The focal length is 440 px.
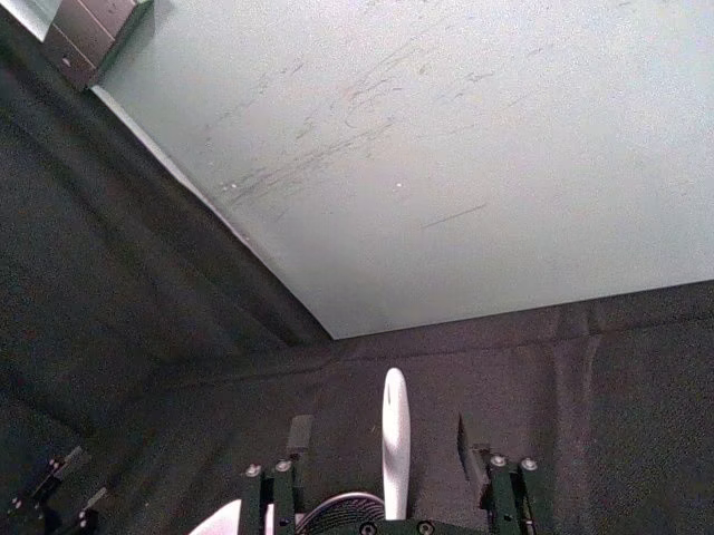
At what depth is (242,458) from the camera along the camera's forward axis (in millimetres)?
496

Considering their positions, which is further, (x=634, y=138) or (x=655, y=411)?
(x=634, y=138)

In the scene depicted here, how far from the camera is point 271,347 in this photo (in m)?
1.044

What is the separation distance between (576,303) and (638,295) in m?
0.047

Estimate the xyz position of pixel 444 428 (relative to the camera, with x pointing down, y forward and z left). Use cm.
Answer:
(13.4, 36.6, -7.4)

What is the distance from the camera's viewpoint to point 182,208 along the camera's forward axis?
901mm

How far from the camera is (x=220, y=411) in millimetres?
606

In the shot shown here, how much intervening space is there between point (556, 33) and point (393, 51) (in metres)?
0.201

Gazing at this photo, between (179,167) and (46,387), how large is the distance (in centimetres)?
48.7

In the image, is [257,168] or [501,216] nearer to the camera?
[501,216]

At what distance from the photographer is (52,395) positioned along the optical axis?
2.678 feet

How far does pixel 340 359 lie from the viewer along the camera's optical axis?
1.702 ft

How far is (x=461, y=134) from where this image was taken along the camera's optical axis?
632mm

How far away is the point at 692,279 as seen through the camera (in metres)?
0.656

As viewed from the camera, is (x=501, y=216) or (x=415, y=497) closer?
(x=415, y=497)

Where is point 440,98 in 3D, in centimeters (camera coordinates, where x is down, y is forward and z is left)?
(-23.7, 60.9, -11.6)

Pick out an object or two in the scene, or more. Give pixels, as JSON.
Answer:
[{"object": "spoon handle", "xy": [395, 429]}]

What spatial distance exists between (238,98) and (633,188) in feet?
2.022
